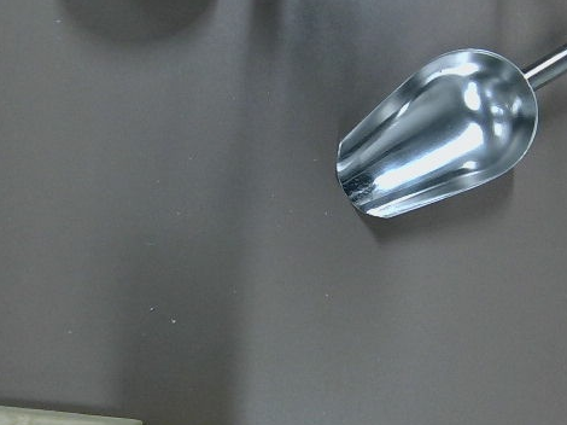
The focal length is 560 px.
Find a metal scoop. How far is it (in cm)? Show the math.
Location: (457, 124)
Opposite edges: (469, 50), (520, 158)
Apparent span = sqrt((520 - 469)^2 + (158 - 50)^2) = 119 px
Actual span: about 8.7 cm
Distance from the camera = focal length * actual span / apparent span = 560 * 8.7 / 119 = 40.9 cm
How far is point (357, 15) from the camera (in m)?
0.45
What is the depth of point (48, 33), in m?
0.45
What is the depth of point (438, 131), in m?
0.41
